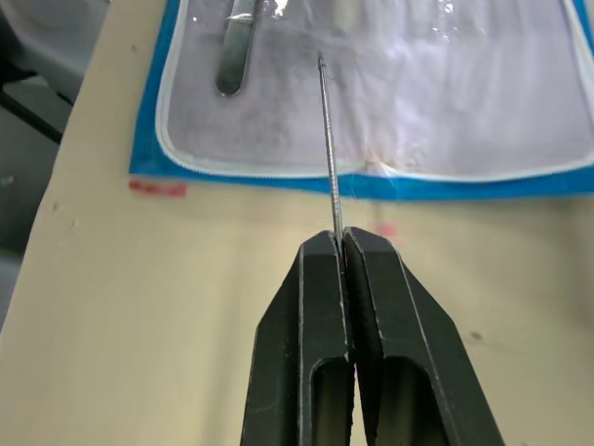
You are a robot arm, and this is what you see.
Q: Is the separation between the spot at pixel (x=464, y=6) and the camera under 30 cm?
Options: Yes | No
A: Yes
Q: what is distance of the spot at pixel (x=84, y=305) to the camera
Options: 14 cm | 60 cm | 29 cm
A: 14 cm
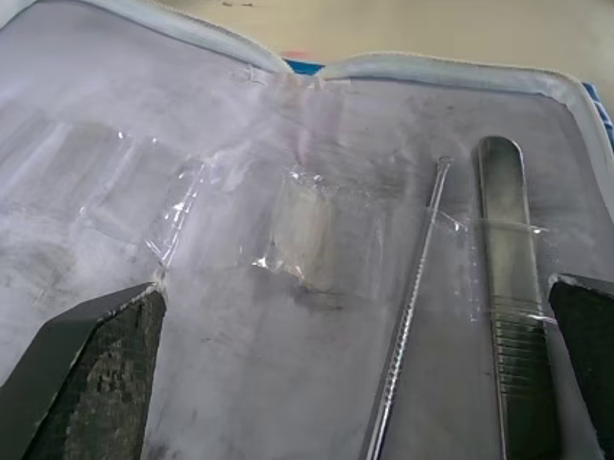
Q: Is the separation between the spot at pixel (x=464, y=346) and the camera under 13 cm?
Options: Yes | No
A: Yes
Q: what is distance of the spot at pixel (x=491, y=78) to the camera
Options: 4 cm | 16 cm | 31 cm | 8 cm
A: 16 cm
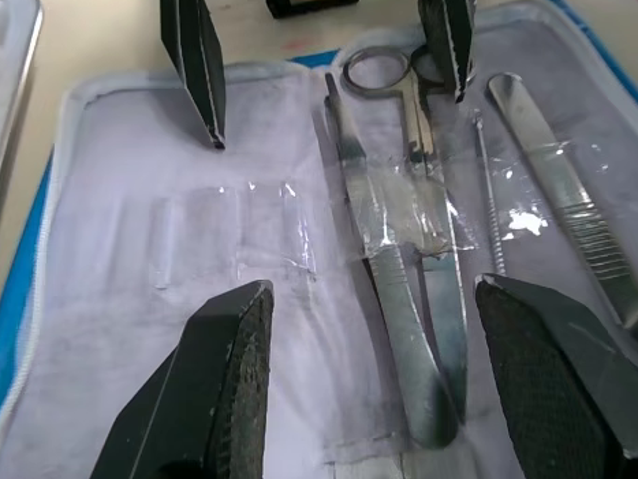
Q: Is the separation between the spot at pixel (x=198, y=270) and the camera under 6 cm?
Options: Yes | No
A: No
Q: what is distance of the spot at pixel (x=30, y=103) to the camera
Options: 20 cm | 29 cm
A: 20 cm
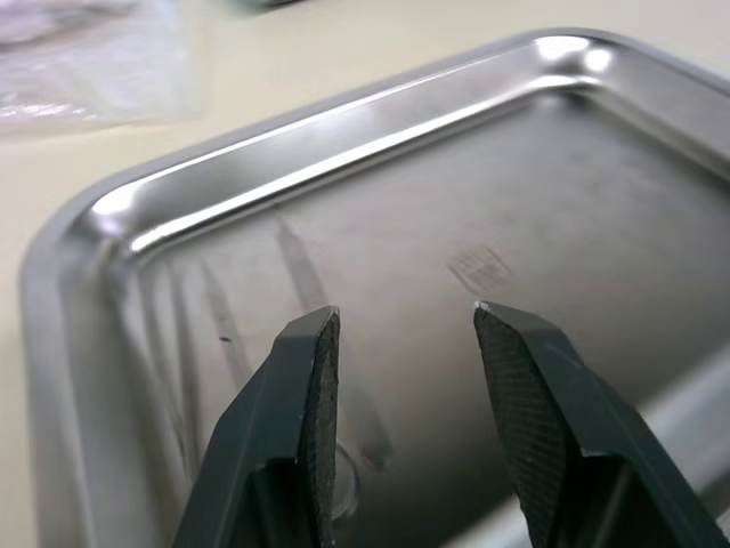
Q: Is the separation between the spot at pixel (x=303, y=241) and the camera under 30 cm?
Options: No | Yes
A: Yes
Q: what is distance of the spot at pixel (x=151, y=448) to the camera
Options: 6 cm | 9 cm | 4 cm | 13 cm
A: 13 cm
